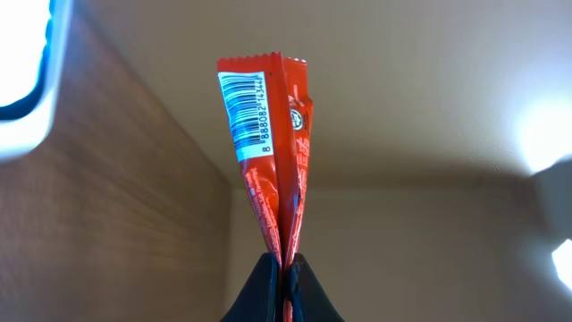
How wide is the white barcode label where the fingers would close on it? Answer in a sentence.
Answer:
I'd say 1.4 centimeters.
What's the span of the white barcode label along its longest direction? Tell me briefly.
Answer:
2.8 centimeters.
